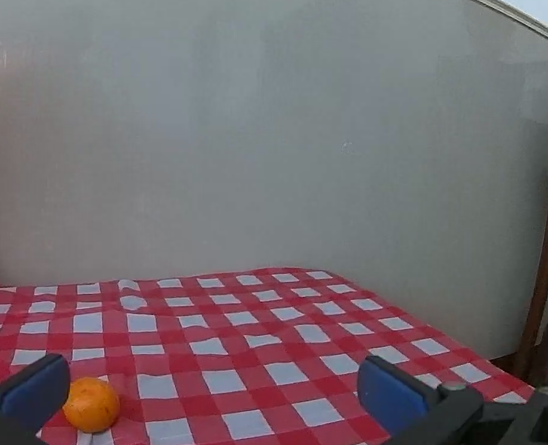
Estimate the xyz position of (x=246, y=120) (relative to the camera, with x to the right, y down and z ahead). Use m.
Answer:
(-0.037, -0.144, 0.619)

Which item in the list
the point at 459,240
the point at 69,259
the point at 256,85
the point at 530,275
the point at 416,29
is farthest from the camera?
the point at 530,275

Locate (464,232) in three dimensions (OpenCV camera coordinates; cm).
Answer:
(37.7, 1.4, 82.5)

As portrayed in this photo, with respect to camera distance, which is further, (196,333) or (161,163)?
(161,163)

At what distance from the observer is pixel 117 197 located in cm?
56.4

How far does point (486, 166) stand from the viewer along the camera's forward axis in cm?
82.5

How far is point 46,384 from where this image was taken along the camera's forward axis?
4.04 inches

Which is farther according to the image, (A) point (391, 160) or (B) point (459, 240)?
(B) point (459, 240)

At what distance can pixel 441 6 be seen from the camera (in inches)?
28.69

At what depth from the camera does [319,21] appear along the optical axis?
25.15 inches

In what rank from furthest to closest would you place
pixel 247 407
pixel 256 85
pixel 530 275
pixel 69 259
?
pixel 530 275 > pixel 256 85 > pixel 69 259 > pixel 247 407

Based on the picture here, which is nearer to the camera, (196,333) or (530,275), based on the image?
(196,333)

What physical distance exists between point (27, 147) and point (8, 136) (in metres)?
0.031

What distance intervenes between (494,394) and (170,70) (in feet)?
1.755

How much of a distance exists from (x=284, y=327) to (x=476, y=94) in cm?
62.7

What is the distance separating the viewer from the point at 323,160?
67.6 centimetres

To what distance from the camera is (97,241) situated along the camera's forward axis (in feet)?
1.843

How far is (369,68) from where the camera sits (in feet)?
2.249

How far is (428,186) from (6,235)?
685 mm

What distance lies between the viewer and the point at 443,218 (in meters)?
0.796

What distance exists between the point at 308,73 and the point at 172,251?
330 mm

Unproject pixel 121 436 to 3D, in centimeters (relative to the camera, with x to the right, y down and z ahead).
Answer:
(-9.6, 14.0, 25.3)

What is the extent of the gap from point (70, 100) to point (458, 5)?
28.25 inches
